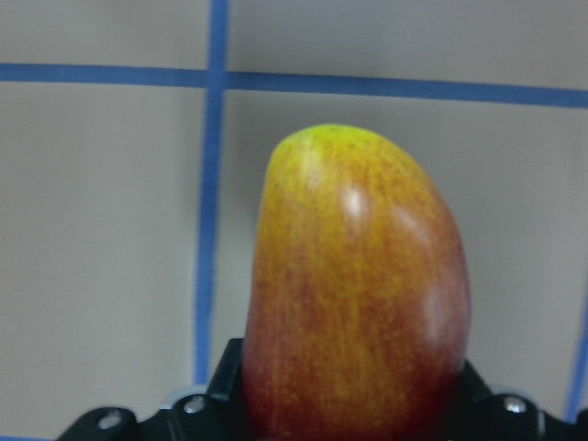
**The spot at pixel (212, 385) from the mango at (358, 294), distance?**
~4.7 centimeters

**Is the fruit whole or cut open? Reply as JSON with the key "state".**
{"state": "whole"}

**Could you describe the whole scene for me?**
A smooth, glossy fruit that looks like a mango, yellow at the top and deepening to orange and red, fills the middle of the view. Behind it is a pale surface crossed by blue lines, like tiles with blue grout. Dark gripper parts show at the bottom edge on both sides of the fruit.

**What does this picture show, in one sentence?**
It shows a close-up of a red, orange and yellow mango-like fruit at a dark gripper, in front of a pale surface with blue lines.

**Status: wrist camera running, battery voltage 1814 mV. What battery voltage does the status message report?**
1814 mV

**i need the depth for the spot at pixel (156, 116)**
~22.8 centimeters

**Which one is farther, camera-wise: the spot at pixel (545, 160) or the mango at (358, 294)?**
The spot at pixel (545, 160)

